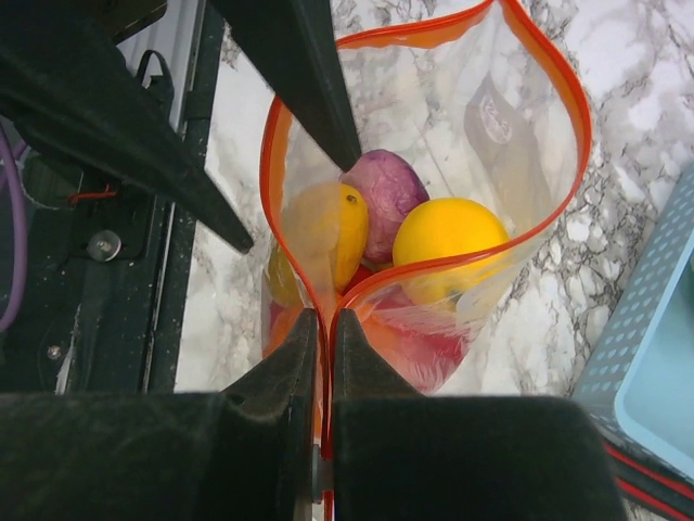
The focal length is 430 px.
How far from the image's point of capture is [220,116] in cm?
43.6

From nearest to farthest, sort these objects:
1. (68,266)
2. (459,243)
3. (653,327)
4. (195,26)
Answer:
1. (459,243)
2. (653,327)
3. (68,266)
4. (195,26)

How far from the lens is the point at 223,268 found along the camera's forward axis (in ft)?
1.277

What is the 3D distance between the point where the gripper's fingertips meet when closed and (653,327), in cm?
25.4

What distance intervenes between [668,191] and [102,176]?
544mm

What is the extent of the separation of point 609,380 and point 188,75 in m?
0.488

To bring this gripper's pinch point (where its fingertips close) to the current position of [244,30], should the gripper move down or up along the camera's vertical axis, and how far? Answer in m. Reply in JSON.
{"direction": "up", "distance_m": 0.091}

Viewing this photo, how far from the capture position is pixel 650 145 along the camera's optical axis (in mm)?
421

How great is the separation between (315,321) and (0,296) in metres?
0.397

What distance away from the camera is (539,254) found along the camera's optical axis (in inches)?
15.31

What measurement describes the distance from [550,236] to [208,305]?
319 millimetres

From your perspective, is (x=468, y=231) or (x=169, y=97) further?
(x=169, y=97)

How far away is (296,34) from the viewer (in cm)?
11.3

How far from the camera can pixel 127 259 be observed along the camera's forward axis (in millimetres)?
391

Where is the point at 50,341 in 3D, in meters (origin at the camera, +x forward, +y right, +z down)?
(0.369, -0.262, 0.069)

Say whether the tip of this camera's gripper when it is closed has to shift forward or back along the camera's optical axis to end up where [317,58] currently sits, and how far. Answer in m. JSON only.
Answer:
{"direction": "back", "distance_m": 0.032}

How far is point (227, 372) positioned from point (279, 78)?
0.286 metres

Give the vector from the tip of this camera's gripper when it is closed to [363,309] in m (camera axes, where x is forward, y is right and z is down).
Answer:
(0.007, 0.011, -0.002)

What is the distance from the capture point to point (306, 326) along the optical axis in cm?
12.3

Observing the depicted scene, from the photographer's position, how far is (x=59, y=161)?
0.419m

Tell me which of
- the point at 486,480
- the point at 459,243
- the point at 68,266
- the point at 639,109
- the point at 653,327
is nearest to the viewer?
the point at 486,480

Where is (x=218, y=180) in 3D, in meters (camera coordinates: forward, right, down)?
(0.415, -0.128, -0.080)

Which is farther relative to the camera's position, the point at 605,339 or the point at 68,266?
the point at 68,266

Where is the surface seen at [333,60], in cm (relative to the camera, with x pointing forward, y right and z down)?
(12.2, -0.5, -5.8)

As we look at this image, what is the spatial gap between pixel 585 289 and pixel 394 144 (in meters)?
0.220

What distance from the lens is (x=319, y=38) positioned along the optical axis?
115 mm

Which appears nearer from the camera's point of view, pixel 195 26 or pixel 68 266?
pixel 68 266
